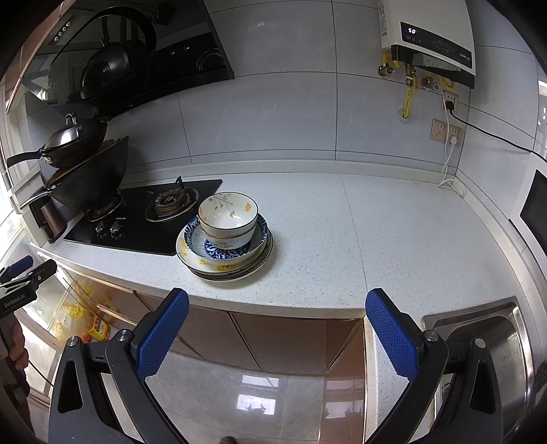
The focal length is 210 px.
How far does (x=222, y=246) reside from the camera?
0.395 meters

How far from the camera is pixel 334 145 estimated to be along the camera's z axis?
2.371ft

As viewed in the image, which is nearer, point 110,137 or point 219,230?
point 219,230

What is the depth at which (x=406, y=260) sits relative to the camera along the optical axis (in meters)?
0.420

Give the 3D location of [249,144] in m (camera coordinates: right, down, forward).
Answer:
(-0.100, -0.332, 0.764)

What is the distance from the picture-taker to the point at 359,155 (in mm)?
729

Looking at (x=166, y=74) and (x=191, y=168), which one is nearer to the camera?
(x=166, y=74)

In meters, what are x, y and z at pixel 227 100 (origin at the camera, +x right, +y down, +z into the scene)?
(-0.173, -0.478, 0.655)

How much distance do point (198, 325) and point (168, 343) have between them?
541mm

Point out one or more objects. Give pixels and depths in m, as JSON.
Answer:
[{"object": "worktop", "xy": [376, 239], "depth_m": 0.484}, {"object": "tabletop", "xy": [342, 239], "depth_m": 0.493}]

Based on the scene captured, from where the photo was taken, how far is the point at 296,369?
2.559 ft

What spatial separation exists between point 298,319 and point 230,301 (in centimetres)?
14.3

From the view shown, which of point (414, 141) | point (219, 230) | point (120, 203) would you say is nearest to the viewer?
point (219, 230)

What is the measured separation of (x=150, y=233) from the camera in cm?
55.9

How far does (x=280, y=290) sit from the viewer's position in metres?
0.397

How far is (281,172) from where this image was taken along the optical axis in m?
0.800

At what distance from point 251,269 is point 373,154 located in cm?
64.7

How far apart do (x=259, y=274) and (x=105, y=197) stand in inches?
27.97
